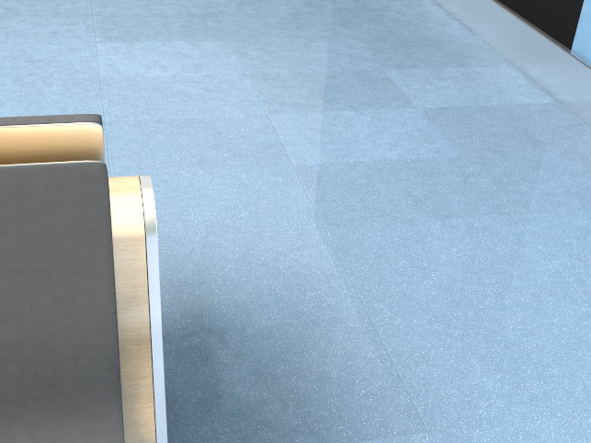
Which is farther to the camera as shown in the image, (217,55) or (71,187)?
(217,55)

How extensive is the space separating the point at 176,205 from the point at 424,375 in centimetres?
117

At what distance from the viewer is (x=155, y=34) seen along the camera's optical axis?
456cm

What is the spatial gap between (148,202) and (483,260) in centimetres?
163

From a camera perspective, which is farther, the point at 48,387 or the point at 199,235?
the point at 199,235

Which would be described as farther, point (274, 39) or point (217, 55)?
point (274, 39)

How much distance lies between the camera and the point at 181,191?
311cm

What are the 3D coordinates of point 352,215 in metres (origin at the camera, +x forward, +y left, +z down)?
(3.05, -0.21, -0.02)

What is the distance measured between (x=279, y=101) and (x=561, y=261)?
1.59 m

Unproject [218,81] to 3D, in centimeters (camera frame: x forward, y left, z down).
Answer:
(405, 39, -70)

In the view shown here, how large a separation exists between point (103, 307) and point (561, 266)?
189 centimetres

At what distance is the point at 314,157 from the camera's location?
342 cm

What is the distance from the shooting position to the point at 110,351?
4.88 ft

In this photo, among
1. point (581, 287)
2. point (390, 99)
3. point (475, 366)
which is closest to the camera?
point (475, 366)

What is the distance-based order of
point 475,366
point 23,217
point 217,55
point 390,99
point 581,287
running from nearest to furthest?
point 23,217
point 475,366
point 581,287
point 390,99
point 217,55

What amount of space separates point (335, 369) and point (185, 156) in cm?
136

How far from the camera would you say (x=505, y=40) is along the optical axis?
181 inches

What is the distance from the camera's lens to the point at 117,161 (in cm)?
327

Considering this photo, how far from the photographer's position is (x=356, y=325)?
250 centimetres

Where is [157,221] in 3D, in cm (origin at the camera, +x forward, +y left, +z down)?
(292, 50, 0)

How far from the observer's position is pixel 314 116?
3.77 metres

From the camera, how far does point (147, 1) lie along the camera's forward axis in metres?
5.05

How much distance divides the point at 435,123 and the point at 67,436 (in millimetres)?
2658
